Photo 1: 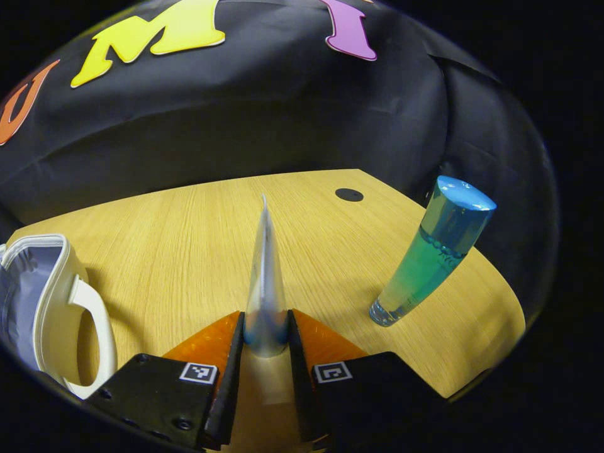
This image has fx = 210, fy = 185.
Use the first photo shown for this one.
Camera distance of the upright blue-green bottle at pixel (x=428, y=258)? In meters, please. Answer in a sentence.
That's 0.098 m.
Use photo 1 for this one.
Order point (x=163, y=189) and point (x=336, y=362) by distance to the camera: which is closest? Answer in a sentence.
Point (x=336, y=362) sits closer.
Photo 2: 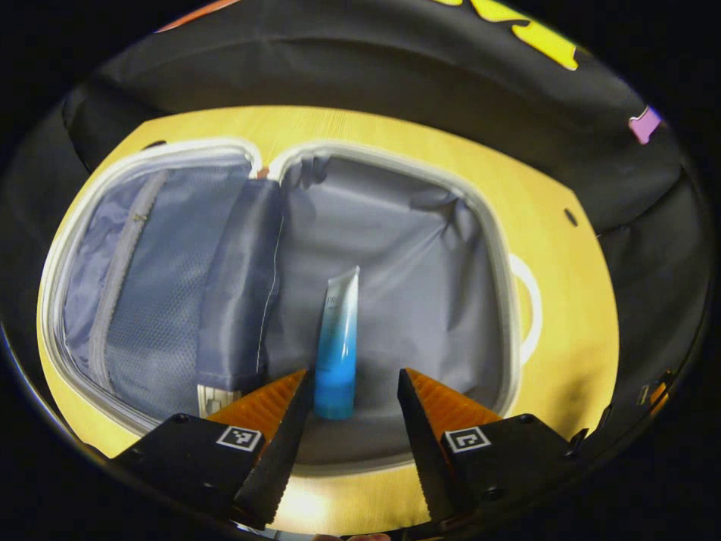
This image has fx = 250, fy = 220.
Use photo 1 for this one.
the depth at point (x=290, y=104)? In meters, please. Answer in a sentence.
The camera is 0.326 m from point (x=290, y=104).
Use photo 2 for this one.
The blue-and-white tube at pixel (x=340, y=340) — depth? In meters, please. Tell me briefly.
Depth: 0.157 m.
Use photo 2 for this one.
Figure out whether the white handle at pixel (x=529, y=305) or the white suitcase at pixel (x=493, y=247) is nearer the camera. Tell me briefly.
Going with the white suitcase.
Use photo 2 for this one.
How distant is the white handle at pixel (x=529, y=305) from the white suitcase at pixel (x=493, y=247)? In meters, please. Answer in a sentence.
I'd say 0.151 m.
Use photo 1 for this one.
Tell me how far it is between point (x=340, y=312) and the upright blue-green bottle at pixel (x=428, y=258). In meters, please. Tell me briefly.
Around 0.097 m, point to point.
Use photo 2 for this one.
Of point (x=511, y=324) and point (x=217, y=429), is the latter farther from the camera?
No.
